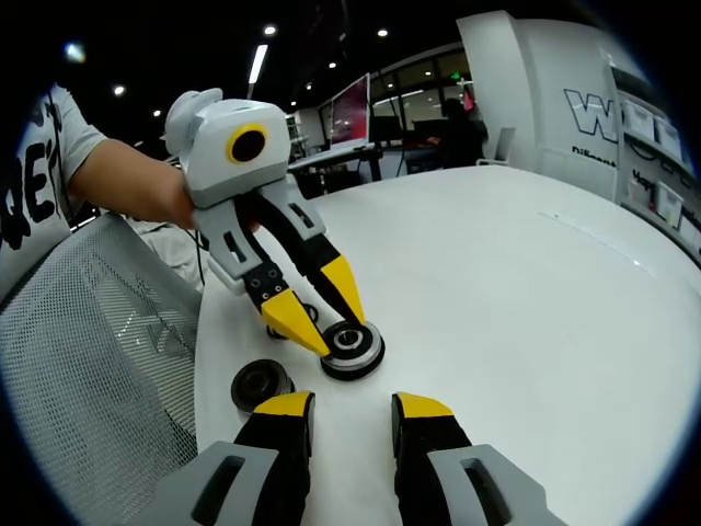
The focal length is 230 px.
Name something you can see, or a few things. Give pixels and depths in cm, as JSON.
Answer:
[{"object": "small metal wheel", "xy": [353, 346], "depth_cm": 14.0}]

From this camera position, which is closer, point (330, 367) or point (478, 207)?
point (330, 367)

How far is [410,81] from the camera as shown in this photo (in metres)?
2.49

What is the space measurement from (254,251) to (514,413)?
0.618 feet

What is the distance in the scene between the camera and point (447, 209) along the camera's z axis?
0.35 meters

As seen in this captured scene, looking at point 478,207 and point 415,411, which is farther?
point 478,207

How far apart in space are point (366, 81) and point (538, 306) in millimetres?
688

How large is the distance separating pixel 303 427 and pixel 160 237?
3.272 ft

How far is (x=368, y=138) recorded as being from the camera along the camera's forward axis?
0.55m

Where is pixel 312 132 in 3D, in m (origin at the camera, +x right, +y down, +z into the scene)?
(-0.798, -2.878, 3.875)

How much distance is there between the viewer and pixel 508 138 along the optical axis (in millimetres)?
1288

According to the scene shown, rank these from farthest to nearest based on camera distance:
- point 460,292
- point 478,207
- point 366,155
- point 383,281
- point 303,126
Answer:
1. point 303,126
2. point 366,155
3. point 478,207
4. point 383,281
5. point 460,292

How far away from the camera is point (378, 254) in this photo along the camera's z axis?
10.43 inches

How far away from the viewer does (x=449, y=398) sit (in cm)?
11.6

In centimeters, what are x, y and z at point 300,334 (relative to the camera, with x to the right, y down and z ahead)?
(-3.0, 3.2, 12.8)

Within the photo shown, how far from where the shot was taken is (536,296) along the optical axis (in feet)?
0.53

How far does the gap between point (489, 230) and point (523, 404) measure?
23.9 centimetres

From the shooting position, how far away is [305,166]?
568 millimetres
